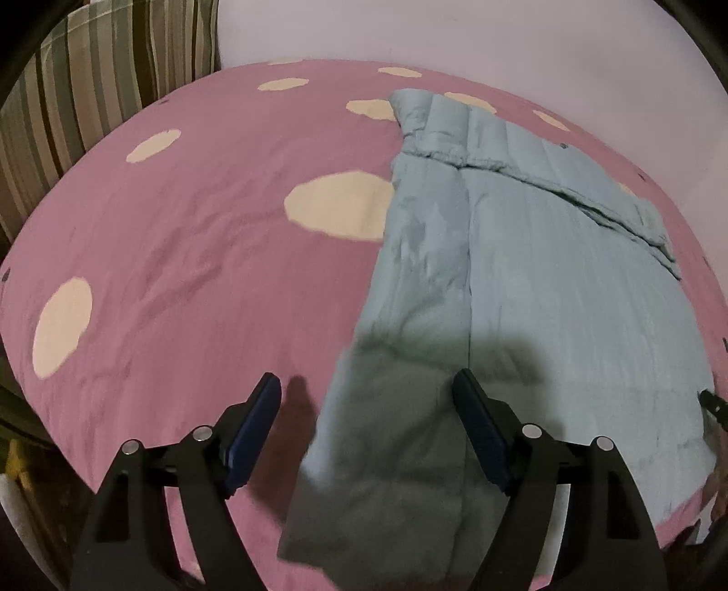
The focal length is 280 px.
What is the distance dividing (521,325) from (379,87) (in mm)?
502

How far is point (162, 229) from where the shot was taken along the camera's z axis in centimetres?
18.5

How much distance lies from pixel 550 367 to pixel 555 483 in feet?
0.308

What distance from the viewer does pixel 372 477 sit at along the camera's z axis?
0.316ft

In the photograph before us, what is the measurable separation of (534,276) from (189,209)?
27.3cm

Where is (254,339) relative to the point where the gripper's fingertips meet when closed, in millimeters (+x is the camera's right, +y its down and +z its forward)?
(-59, -16, 11)

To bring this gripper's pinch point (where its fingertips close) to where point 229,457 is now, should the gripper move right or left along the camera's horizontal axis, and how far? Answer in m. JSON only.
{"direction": "left", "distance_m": 0.038}

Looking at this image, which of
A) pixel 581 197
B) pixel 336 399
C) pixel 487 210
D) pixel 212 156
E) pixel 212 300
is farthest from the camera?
pixel 212 156

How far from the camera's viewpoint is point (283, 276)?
0.166m

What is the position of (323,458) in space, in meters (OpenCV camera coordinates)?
(-0.016, 0.061, 0.098)

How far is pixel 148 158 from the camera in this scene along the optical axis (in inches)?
10.41

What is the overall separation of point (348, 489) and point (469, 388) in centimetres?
6.2

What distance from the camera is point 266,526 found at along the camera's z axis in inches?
3.59

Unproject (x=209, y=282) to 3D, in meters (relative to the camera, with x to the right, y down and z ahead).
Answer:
(-0.098, -0.014, 0.159)

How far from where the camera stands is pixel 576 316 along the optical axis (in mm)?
144

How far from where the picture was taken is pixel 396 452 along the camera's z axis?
10.1cm

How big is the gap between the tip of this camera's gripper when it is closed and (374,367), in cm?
1.4

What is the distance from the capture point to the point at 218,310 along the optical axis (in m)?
0.148

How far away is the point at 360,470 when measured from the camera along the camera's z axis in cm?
9.7

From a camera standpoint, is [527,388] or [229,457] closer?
[229,457]

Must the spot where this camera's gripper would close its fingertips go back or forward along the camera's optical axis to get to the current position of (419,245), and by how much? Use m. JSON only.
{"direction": "forward", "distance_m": 0.028}

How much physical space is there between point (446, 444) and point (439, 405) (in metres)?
0.018

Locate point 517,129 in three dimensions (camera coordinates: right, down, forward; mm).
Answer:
(196, -225, 271)

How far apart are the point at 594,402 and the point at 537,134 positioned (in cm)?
50.4

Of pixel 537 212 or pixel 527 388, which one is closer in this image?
pixel 527 388

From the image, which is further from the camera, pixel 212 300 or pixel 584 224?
pixel 584 224

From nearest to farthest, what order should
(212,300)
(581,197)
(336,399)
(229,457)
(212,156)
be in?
(229,457)
(336,399)
(212,300)
(581,197)
(212,156)
